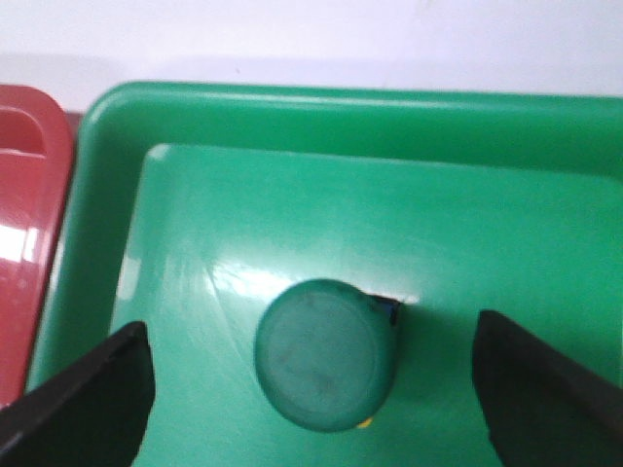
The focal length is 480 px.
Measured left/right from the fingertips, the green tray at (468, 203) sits 6.1 centimeters to the right.
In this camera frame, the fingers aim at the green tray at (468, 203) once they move up.
